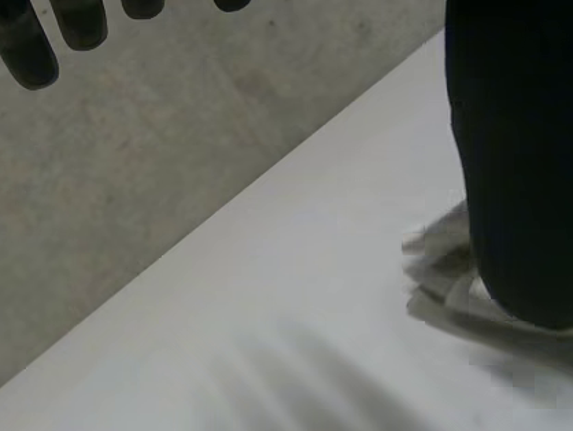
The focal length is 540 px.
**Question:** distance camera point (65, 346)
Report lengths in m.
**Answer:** That's 0.629 metres.

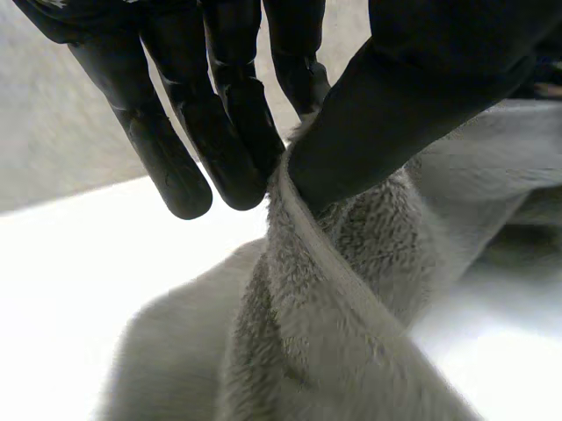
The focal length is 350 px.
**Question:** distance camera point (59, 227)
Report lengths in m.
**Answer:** That's 0.548 metres.

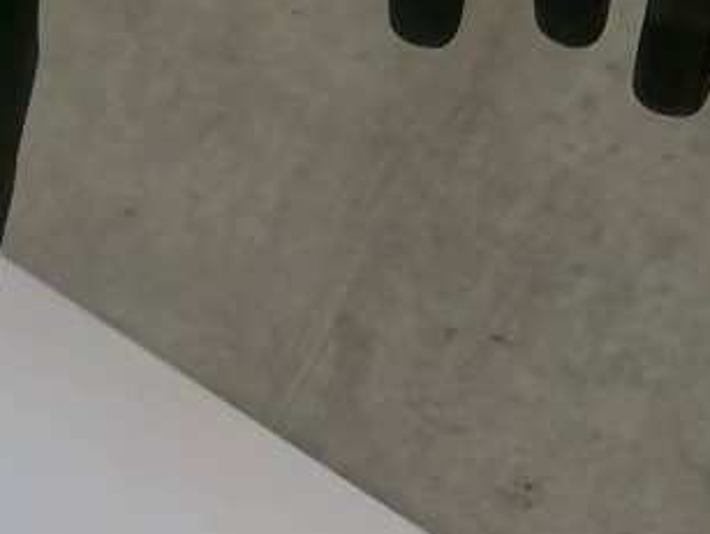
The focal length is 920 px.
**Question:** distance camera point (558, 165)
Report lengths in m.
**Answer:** That's 0.683 metres.

